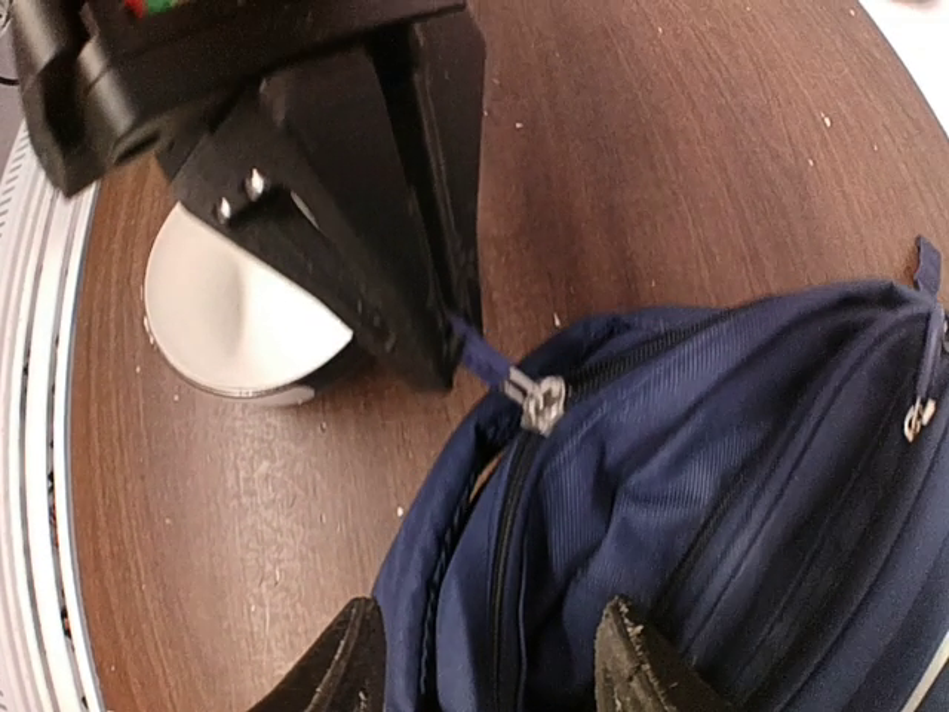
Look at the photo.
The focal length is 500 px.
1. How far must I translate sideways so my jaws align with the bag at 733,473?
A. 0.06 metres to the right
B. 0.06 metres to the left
A. 0.06 metres to the right
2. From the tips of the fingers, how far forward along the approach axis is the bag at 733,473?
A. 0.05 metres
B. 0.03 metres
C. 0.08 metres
B. 0.03 metres
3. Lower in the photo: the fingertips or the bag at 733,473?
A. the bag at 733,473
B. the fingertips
B. the fingertips
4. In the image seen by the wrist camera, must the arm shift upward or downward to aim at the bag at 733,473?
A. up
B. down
A. up
